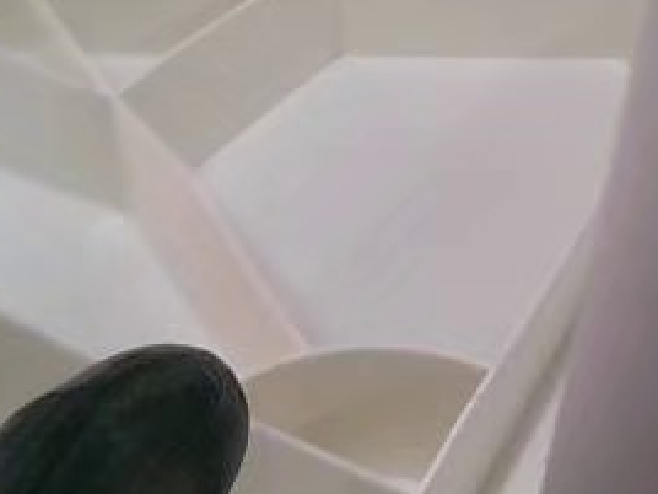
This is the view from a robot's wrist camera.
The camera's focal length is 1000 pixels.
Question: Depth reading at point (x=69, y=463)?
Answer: 7.4 cm

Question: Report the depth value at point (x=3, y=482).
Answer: 7.2 cm

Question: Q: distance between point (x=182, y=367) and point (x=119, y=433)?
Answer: 1.4 cm

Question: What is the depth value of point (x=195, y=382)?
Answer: 9.0 cm

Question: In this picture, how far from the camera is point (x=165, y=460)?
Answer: 8.1 cm

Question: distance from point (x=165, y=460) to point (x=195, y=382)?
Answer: 1.0 cm

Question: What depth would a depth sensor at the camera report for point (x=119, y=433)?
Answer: 7.9 cm

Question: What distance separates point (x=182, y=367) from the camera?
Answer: 9.1 cm

